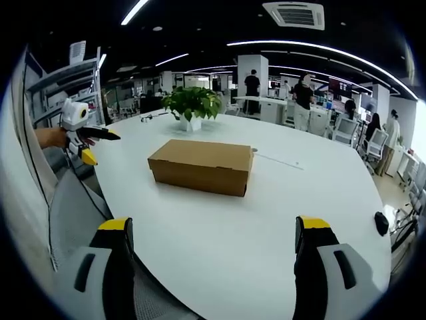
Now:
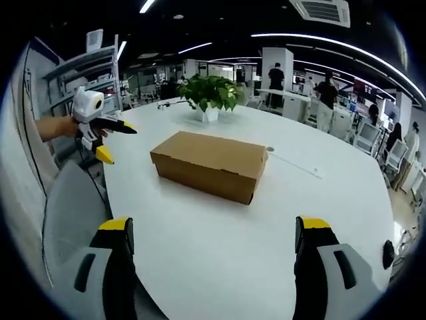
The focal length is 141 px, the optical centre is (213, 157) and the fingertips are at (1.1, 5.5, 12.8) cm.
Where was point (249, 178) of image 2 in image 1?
[242, 171]
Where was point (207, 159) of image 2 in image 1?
[201, 159]
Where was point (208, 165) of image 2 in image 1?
[204, 164]
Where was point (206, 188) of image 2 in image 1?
[202, 187]
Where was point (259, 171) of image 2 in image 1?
[249, 166]
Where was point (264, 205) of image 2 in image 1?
[256, 196]
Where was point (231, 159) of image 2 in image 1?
[223, 158]
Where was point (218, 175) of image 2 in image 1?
[214, 173]
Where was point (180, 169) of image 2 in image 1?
[177, 172]
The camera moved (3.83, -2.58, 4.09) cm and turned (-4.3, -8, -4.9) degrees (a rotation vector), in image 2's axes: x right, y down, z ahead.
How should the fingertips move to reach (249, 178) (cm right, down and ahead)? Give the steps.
Match in image 1: (242, 171)
Lens distortion: small
Corrected for the turn = (242, 171) rotated by (4.3, 8, 4.9) degrees = (262, 164)
Parallax in y = 164 − 178 = -14 px
Pixels from centre = 164 − 157 = 7 px
Depth = (focal length × move down − pixels from centre × move ahead) ÷ parallax = (141 × (-2.58) − 7 × 4.09) ÷ (-14) = (-363.78 − 28.63) ÷ (-14) = -392.41 ÷ (-14) = 28.0 cm
Right of the camera ≈ 7.4 cm
Down from the camera ≈ 4.2 cm
From the fingertips = (right, down, depth) − fingertips = (7.4, 4.2, 28.0) − (1.1, 5.5, 12.8) = (6.3, -1.3, 15.2) cm
Would the fingertips close on that exact spot? no
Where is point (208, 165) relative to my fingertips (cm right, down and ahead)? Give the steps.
Match in image 1: (204, 164)
Lens distortion: small
Corrected for the turn = (204, 164) rotated by (4.3, 8, 4.9) degrees = (224, 153)
Parallax in x = 224 − 208 = 16 px
Pixels from centre = 224 − 213 = 11 px
Depth = (focal length × move right − pixels from centre × move ahead) ÷ parallax = (141 × 3.83 − 11 × 4.09) ÷ 16 = (540.03 − 44.99) ÷ 16 = 495.04 ÷ 16 = 30.9 cm
Right of the camera = (x − centre x) × depth ÷ focal length = (208 − 213) × 30.9 ÷ 141 = -1.1 cm
Down from the camera = (y − centre y) × depth ÷ focal length = (165 − 157) × 30.9 ÷ 141 = 1.8 cm
From the fingertips = (right, down, depth) − fingertips = (-1.1, 1.8, 30.9) − (1.1, 5.5, 12.8) = (-2.2, -3.7, 18.1) cm
Would the fingertips close on that exact spot? no
